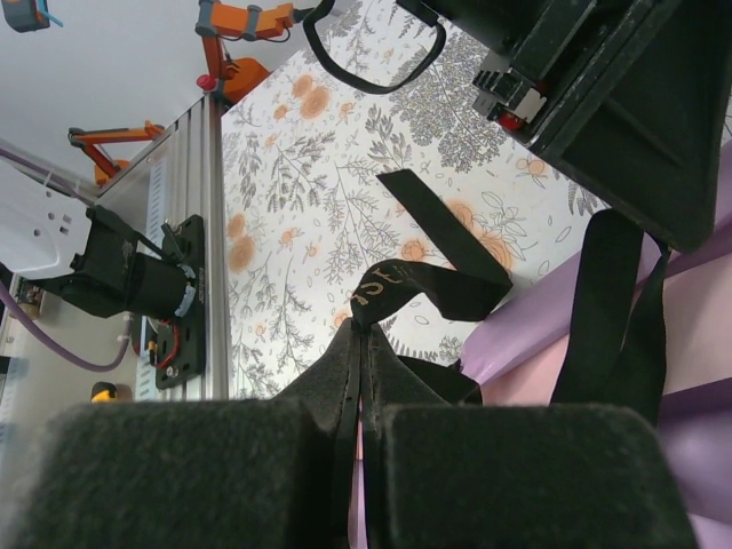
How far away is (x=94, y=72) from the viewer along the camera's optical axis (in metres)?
0.589

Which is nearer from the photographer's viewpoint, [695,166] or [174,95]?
[695,166]

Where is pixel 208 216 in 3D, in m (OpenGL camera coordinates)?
(-0.191, 0.067, -0.537)

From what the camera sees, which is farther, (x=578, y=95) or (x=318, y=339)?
(x=318, y=339)

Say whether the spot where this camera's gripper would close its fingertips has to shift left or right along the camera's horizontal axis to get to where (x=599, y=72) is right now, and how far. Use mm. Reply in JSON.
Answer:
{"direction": "right", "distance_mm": 69}

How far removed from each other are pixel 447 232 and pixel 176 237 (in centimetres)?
35.0

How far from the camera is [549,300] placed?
229mm

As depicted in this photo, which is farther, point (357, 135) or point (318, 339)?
point (357, 135)

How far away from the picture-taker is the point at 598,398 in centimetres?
19.6

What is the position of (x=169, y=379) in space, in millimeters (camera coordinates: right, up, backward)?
(-205, -110, -461)

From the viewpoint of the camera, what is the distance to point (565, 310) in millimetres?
222

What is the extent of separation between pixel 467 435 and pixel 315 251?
38.5cm

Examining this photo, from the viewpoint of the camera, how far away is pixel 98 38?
0.553 meters

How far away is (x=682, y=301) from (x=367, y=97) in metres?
0.335

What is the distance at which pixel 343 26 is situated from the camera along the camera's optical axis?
0.502m

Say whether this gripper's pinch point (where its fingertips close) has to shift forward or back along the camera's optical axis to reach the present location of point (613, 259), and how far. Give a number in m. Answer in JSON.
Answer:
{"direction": "forward", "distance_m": 0.058}

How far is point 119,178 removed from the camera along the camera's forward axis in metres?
0.727

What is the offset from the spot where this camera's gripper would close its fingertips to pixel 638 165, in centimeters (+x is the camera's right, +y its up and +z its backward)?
(9.4, 5.6, -0.3)

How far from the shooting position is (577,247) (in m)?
0.279

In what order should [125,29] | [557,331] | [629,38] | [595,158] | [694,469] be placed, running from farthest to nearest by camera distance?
[125,29] → [557,331] → [694,469] → [595,158] → [629,38]

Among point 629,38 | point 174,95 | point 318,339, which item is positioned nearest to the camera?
point 629,38

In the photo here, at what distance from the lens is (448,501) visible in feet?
0.098

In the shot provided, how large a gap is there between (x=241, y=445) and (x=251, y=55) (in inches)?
26.53

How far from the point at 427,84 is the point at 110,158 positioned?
568 millimetres

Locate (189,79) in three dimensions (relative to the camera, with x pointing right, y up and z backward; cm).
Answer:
(-25.1, 27.1, -62.6)

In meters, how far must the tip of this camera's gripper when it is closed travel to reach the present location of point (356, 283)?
0.224

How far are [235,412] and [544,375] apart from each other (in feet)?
0.704
